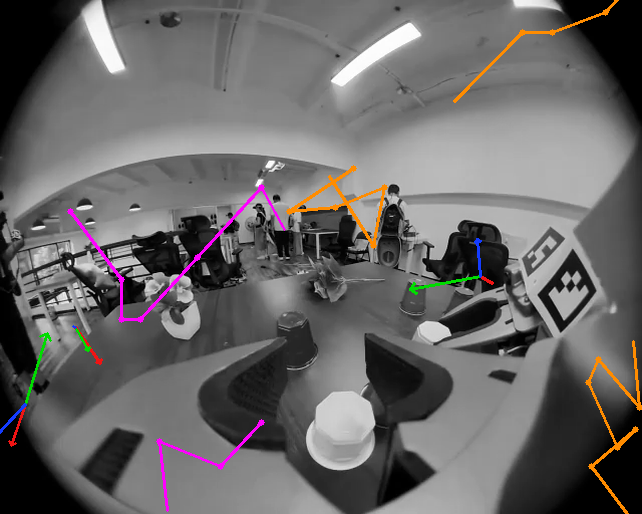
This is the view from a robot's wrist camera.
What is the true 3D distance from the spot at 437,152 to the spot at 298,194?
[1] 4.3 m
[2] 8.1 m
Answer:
[1] 4.3 m
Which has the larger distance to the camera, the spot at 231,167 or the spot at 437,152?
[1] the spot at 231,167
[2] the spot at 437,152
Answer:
[1] the spot at 231,167
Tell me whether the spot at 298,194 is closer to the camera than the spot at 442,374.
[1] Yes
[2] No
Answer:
[2] No
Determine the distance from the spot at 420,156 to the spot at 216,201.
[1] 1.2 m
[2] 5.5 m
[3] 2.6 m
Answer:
[2] 5.5 m
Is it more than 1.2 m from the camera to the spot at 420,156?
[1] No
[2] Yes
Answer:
[2] Yes
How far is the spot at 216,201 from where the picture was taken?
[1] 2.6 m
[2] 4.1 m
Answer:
[2] 4.1 m
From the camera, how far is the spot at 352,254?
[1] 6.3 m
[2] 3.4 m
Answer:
[2] 3.4 m
